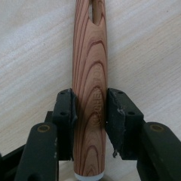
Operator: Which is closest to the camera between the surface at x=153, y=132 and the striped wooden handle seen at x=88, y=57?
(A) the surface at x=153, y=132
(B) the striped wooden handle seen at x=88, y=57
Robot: A
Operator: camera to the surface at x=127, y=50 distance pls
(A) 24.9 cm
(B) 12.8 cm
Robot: B
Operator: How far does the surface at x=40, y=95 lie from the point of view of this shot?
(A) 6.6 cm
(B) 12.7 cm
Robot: B
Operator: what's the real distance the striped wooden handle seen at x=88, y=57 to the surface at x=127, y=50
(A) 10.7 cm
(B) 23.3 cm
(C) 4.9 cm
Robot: C
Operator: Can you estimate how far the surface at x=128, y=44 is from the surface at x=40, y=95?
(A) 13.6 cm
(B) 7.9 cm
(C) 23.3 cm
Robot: B
